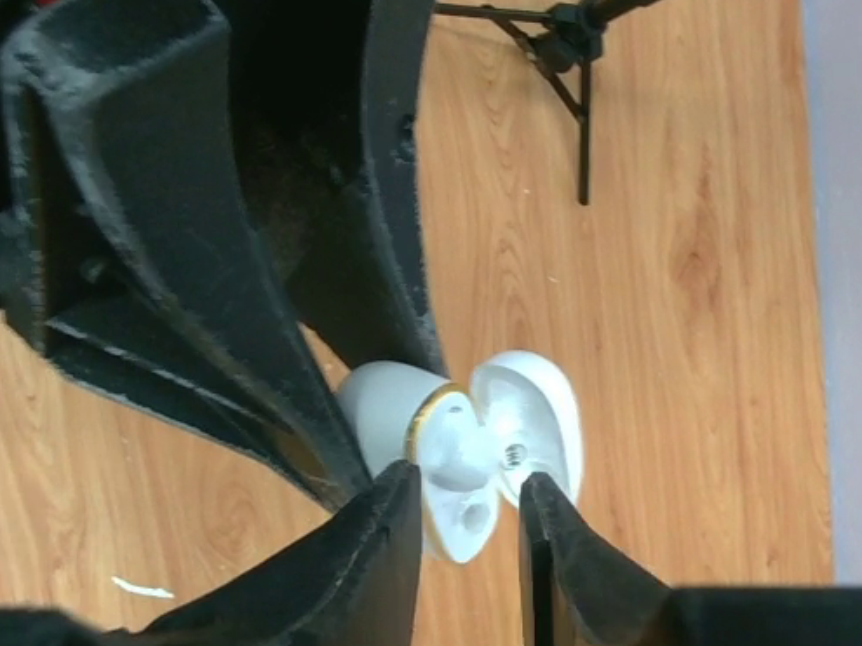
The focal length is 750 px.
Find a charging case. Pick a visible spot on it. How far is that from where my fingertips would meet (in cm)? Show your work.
Where the fingertips would meet: at (467, 480), depth ≈ 14.9 cm
Charging case: at (491, 432), depth ≈ 16.4 cm
Ahead = object depth − fingertip depth = 16.4 − 14.9 = 1.5 cm
Right of the fingertips ≈ 0.5 cm
Down from the fingertips ≈ -0.9 cm
Straight-line distance = √(ahead² + right² + down²) = √(1.5² + 0.5² + (-0.9)²) = 1.8 cm
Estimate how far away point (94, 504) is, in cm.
39.6
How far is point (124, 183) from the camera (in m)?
0.088
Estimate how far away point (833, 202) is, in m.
0.665
